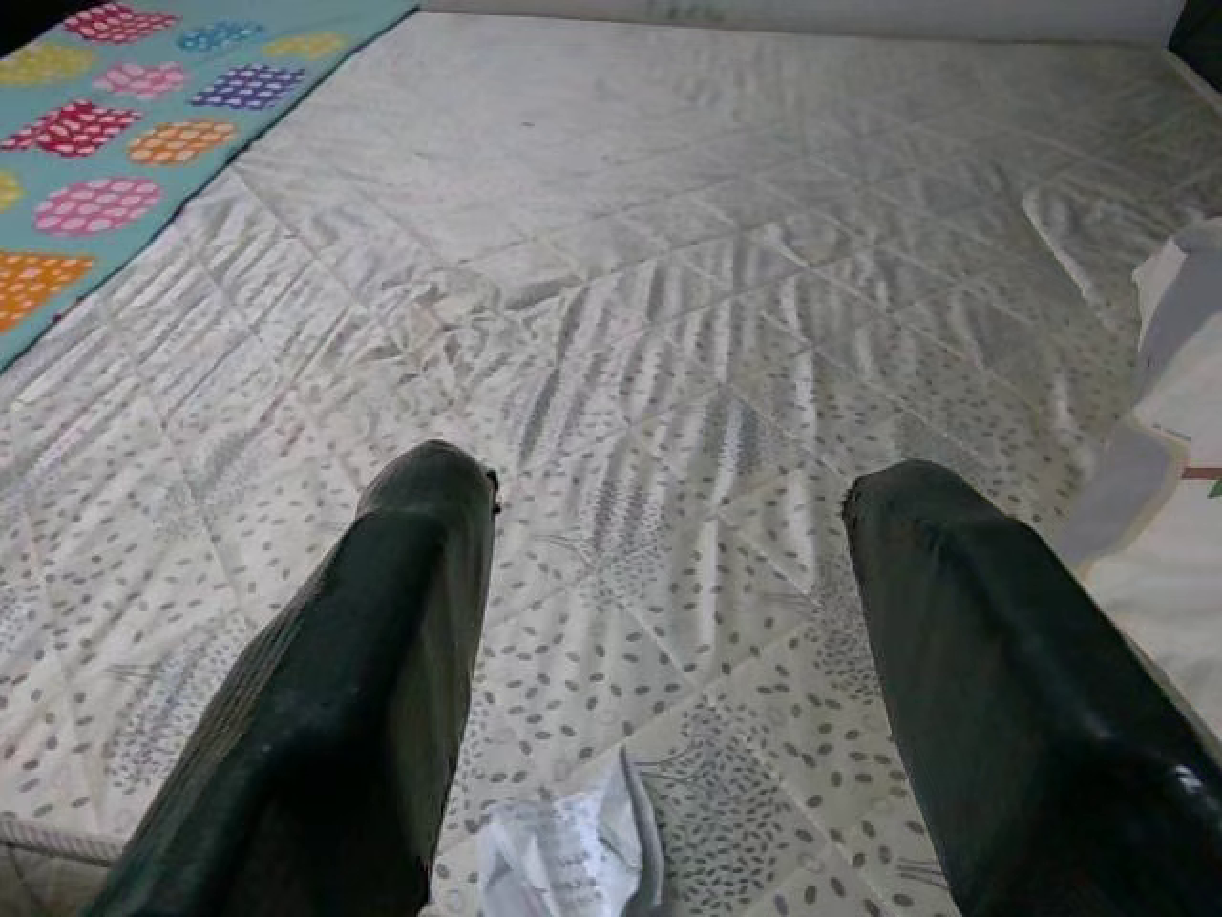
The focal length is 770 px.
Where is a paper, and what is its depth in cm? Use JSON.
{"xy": [564, 862], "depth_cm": 37.5}
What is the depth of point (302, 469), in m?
0.567
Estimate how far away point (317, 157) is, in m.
0.939
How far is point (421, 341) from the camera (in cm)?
67.5
